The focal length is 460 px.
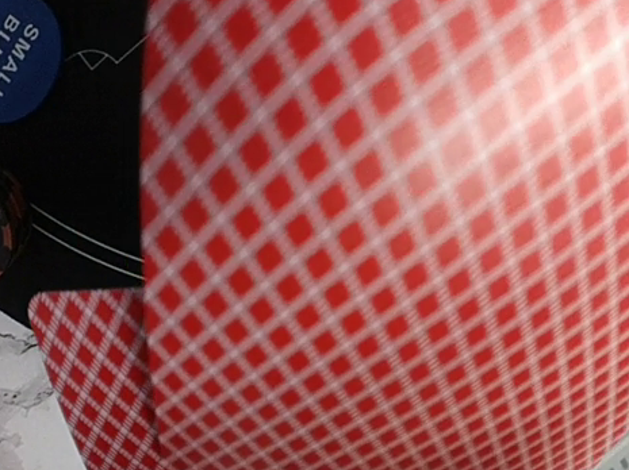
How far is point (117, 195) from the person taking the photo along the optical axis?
0.502 feet

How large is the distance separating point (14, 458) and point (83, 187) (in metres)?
0.166

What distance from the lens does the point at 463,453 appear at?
0.051 metres

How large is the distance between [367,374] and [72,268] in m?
0.150

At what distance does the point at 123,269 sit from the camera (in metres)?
0.162

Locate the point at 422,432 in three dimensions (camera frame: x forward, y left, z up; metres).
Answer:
(0.050, -0.013, -0.024)

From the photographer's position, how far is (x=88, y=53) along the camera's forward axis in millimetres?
136

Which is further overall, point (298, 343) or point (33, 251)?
point (33, 251)

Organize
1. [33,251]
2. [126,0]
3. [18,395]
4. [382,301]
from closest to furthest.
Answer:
[382,301], [126,0], [33,251], [18,395]

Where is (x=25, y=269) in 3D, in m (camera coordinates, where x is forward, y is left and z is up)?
(0.158, 0.116, -0.013)

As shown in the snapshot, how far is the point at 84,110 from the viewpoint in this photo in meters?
0.142

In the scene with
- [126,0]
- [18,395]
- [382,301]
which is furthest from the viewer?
[18,395]

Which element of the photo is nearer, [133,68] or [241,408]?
[241,408]

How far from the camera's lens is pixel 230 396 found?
1.87 inches

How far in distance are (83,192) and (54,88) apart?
3.9 centimetres

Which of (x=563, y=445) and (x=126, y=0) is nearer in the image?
(x=563, y=445)

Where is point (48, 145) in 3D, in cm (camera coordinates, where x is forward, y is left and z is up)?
(14.5, 9.7, 3.3)

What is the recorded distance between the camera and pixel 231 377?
4.7cm

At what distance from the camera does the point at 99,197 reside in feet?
0.500

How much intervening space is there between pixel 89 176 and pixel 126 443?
4.85 inches

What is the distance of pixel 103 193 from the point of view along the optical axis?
0.152 m

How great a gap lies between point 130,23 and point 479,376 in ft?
0.486

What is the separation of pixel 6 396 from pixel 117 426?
0.617 ft
